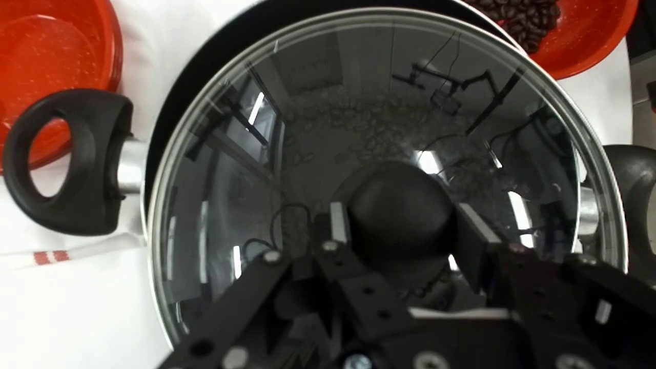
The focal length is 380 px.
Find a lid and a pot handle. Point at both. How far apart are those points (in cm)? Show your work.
Lid: pixel (379, 138), depth ~ 22.1 cm
Pot handle: pixel (98, 164), depth ~ 21.2 cm
Gap in the image plane ~ 16.1 cm
Depth gap = 22.1 - 21.2 = 0.9 cm
Distance = sqrt(gap in the image plane**2 + depth gap**2) = sqrt(16.1**2 + 0.9**2) = 16.1 cm
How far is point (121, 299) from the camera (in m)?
0.30
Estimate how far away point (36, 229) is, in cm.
30.1
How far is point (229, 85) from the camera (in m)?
0.22
